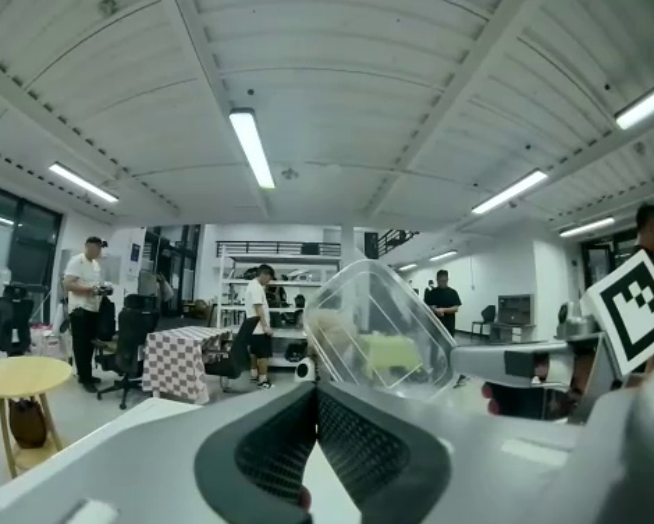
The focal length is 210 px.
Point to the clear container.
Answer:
(383, 333)

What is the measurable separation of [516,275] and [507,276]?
270 millimetres

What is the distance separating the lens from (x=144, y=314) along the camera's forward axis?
5.308 ft

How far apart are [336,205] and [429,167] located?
5.893 feet

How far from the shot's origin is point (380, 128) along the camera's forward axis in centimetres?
207.0

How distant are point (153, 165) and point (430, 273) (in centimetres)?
687.8

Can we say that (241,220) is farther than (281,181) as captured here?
Yes

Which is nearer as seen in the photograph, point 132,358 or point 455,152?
point 132,358

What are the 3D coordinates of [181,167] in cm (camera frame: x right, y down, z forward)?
(-203.8, -138.0, 253.0)

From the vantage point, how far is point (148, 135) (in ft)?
5.977

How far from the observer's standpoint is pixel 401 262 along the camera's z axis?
6.007m

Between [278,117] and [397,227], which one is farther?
[397,227]

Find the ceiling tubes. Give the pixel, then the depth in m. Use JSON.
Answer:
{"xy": [251, 147], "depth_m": 1.820}

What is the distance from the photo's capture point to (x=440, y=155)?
7.812ft

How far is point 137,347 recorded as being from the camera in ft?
5.003

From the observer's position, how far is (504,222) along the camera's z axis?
3.990 m

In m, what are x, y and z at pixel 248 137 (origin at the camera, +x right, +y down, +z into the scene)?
(-0.687, -1.125, 1.690)

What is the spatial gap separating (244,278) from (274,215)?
60.19 inches

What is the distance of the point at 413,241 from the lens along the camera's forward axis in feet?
19.139
